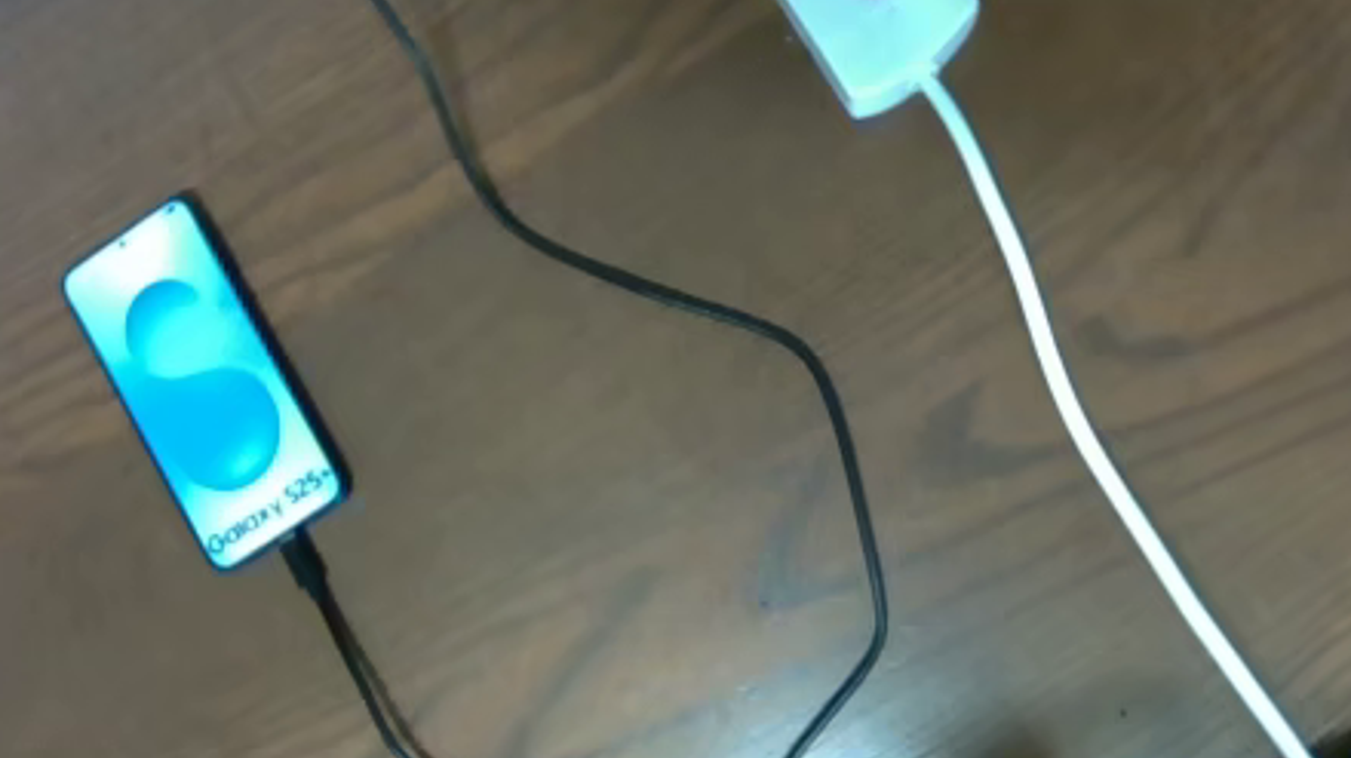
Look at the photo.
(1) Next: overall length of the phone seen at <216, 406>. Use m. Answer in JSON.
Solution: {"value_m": 0.154}
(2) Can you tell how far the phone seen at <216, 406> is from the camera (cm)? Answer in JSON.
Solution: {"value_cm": 44.0}
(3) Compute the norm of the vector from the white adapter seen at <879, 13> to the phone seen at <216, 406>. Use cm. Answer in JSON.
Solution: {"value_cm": 33.0}
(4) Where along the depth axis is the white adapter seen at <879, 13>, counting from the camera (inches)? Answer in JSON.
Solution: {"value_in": 15.4}
